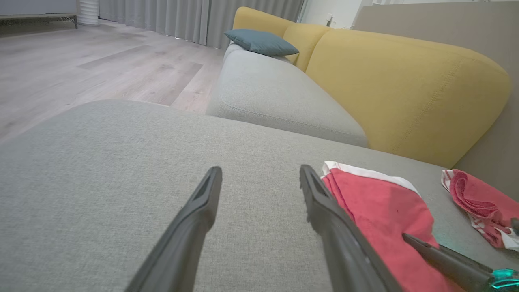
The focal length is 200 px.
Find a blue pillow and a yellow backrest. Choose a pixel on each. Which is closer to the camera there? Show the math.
Blue pillow: at (258, 41), depth ≈ 151.1 cm
Yellow backrest: at (422, 90), depth ≈ 58.0 cm
Depths: 58.0 < 151.1
Closer to the camera: yellow backrest
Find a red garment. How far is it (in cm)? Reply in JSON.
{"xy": [377, 197], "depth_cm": 22.1}
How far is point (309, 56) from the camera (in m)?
1.558
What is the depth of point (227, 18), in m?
3.180
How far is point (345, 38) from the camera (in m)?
1.093
